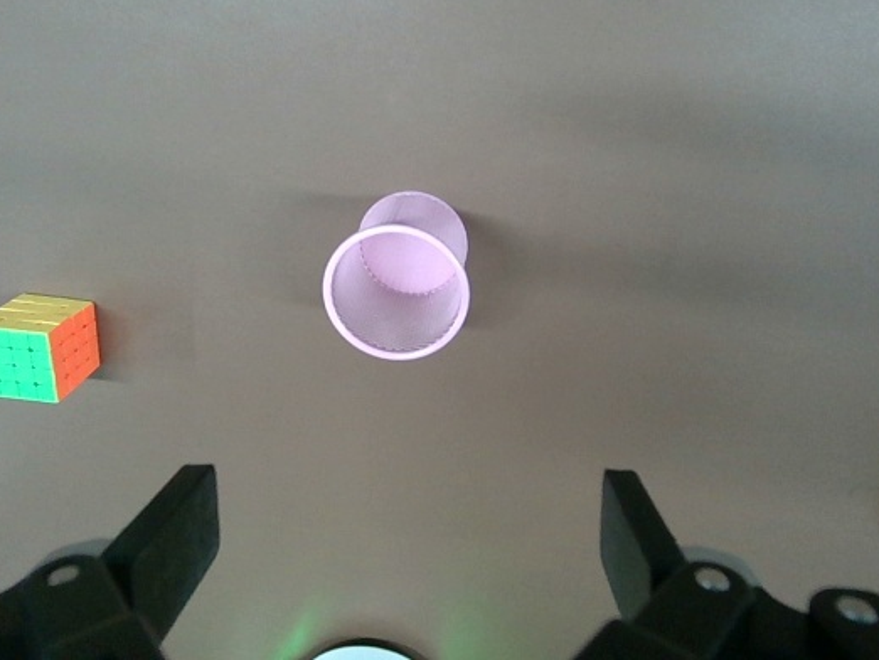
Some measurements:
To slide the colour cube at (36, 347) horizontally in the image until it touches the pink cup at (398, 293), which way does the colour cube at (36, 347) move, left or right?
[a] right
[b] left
a
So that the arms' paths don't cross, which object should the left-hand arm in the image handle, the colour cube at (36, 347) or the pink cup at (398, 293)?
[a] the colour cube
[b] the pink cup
a
